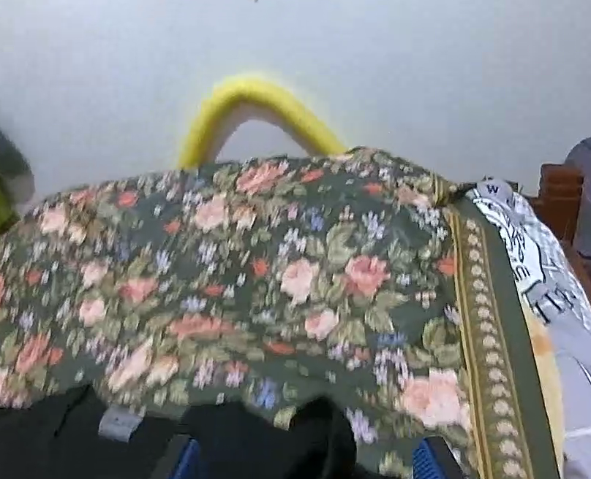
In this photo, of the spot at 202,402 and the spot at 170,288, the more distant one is the spot at 170,288.
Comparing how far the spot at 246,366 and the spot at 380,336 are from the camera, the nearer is the spot at 246,366.
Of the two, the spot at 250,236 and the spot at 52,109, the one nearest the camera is the spot at 250,236.
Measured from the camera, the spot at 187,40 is 119cm away.
